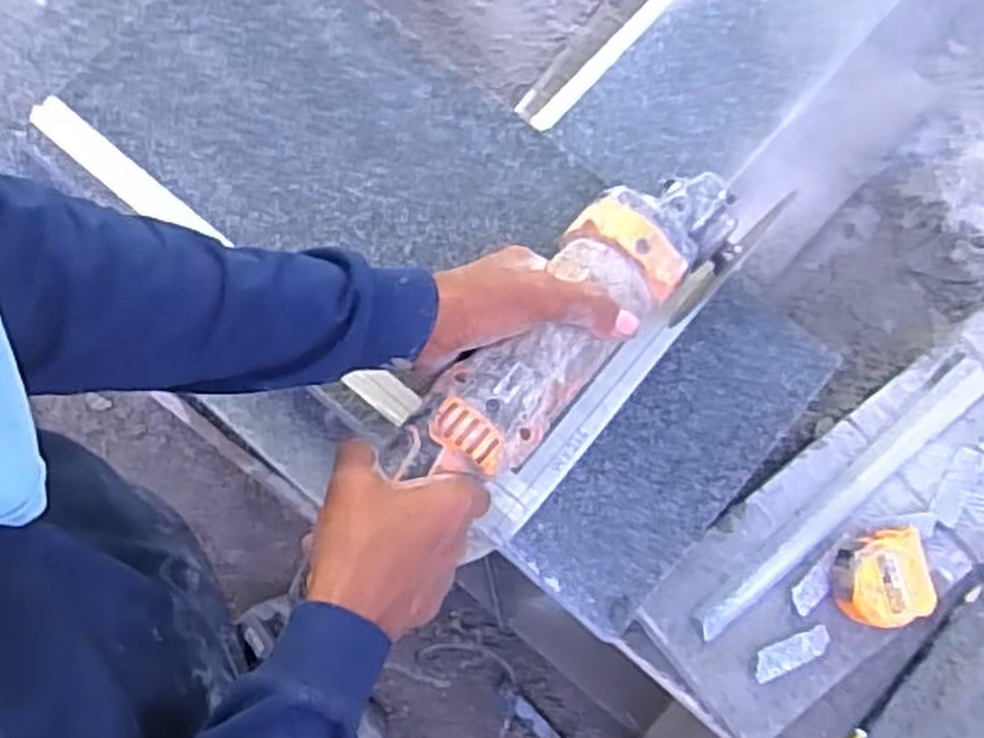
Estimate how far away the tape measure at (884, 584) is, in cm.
57.0
